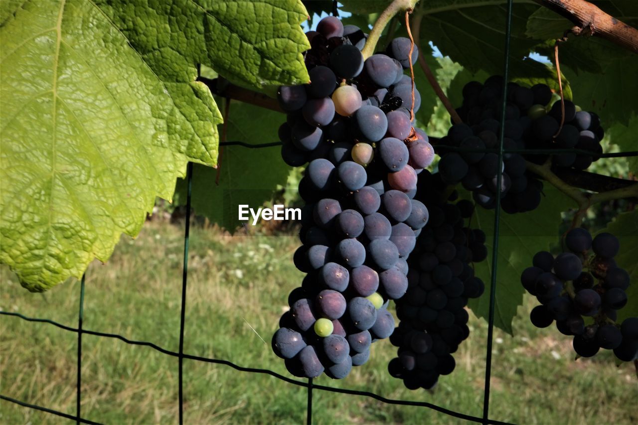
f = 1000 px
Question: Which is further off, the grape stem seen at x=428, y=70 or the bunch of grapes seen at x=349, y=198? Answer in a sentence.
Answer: It would be the grape stem.

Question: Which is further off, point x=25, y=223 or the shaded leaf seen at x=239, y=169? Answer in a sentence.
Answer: It would be the shaded leaf seen at x=239, y=169.

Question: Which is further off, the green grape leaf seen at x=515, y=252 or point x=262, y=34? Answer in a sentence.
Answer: It would be the green grape leaf seen at x=515, y=252.

